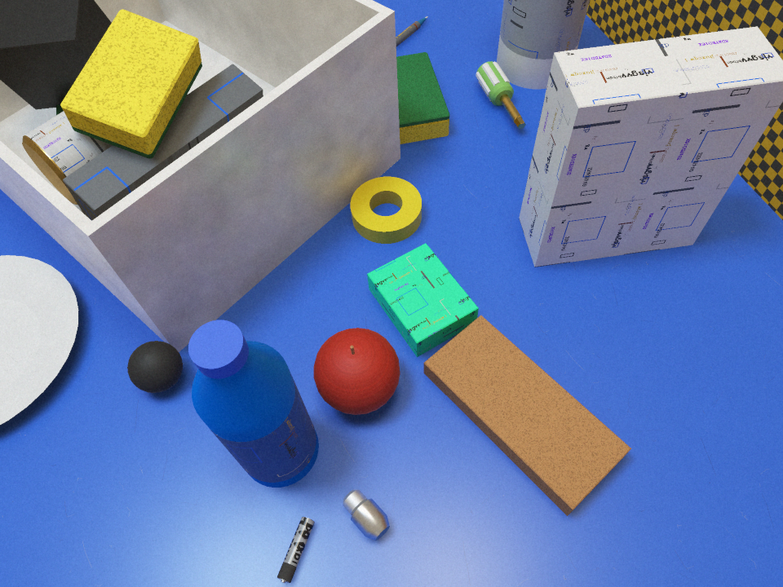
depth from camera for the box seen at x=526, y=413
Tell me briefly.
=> Somewhere near 0.476m.
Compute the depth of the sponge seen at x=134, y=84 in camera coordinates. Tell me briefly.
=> Maybe 0.512m.
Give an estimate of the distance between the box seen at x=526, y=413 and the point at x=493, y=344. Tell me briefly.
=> Best guess: 0.064m.
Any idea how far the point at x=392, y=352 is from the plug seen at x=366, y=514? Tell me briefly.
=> Just about 0.120m.
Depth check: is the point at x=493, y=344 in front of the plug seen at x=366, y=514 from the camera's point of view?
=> No.
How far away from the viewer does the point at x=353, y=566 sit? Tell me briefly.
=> It's about 0.443m away.
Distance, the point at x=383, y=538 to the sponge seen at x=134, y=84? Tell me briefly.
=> roughly 0.415m
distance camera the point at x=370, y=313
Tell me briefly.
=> 0.554m.
